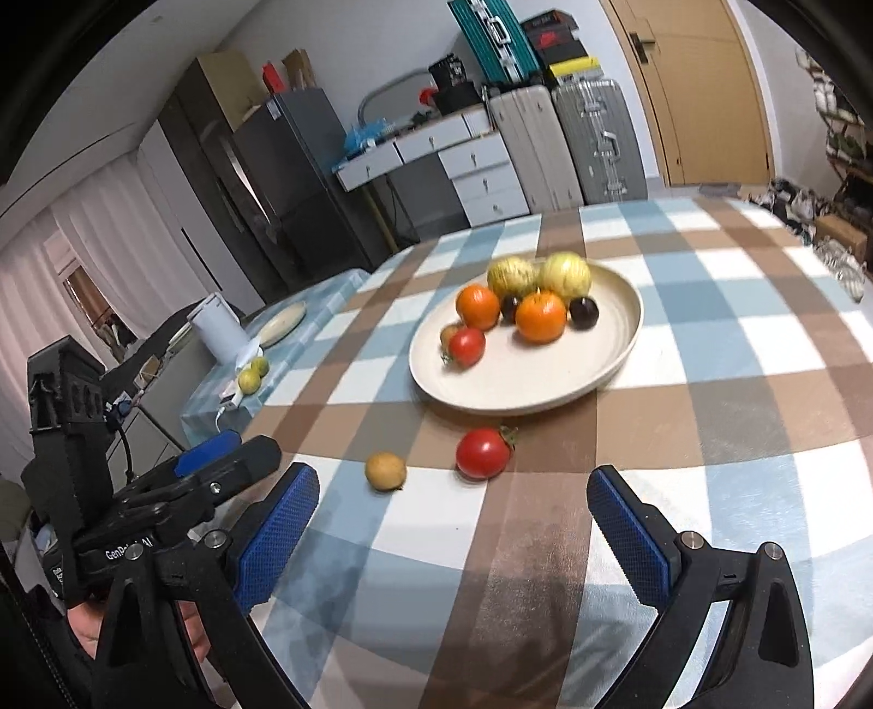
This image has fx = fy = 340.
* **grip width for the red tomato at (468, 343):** 0.034 metres
